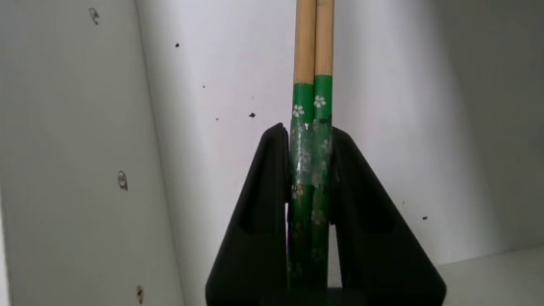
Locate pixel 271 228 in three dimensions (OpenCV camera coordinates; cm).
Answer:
(0.0, 2.0, 8.4)

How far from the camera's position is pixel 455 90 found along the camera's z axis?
0.227m

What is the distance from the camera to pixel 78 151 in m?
0.148

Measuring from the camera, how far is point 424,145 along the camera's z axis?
22.6 centimetres

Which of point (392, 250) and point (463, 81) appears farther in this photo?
point (463, 81)

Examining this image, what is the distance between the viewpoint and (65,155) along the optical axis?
13.8 centimetres

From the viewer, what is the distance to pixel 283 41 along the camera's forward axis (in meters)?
0.243

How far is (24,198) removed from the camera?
0.373 feet

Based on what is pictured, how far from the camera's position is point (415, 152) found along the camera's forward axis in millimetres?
226

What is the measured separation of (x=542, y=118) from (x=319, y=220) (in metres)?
0.218

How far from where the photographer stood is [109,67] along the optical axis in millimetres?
193

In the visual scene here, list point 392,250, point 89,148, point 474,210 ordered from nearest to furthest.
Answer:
point 392,250, point 89,148, point 474,210

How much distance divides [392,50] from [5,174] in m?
0.233

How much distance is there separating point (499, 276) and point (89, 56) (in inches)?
10.43

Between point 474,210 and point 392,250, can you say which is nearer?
point 392,250

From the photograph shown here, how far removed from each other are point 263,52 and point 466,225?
19.3 cm

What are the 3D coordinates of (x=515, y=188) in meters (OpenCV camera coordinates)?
(0.171, 0.025, 0.218)

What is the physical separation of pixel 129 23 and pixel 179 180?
12.3 cm

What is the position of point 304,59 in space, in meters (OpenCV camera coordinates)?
(0.011, -0.031, 0.106)

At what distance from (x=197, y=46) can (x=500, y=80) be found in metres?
0.228

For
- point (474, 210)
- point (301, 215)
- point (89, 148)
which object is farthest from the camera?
point (474, 210)

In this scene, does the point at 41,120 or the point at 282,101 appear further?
the point at 282,101

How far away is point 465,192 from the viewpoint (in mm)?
221
